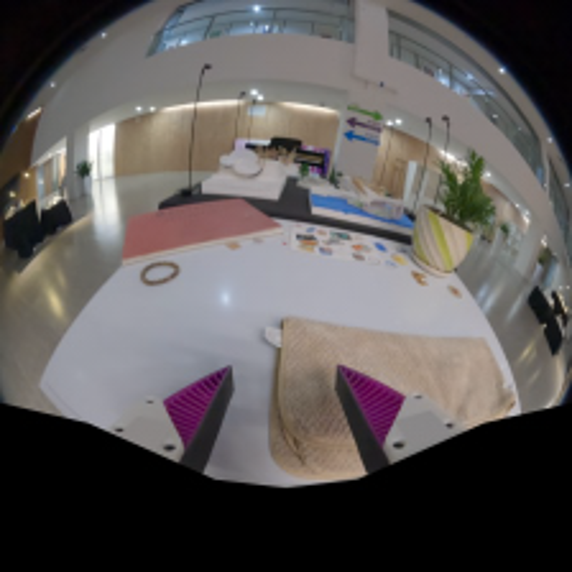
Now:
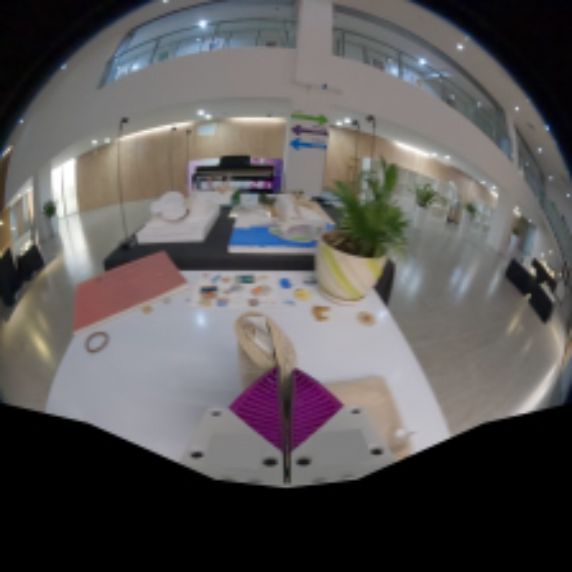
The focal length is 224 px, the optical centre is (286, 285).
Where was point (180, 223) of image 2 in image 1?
[252, 179]
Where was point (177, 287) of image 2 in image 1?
[269, 229]
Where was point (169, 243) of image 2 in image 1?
[241, 197]
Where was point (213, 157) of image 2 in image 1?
[262, 138]
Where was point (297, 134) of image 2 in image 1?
[352, 126]
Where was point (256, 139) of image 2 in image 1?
[306, 126]
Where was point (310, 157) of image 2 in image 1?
[362, 150]
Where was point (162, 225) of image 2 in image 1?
[231, 179]
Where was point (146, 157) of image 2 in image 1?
[192, 130]
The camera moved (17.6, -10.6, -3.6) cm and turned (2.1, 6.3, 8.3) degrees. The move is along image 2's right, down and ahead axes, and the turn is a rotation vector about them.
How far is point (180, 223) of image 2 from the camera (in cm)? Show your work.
Same point in image 1: (252, 179)
Lens distortion: too large to triangulate
Estimated depth ≈ 89.7 cm
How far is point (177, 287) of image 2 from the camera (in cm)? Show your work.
Same point in image 1: (269, 229)
Lens distortion: too large to triangulate
Estimated depth ≈ 54.5 cm
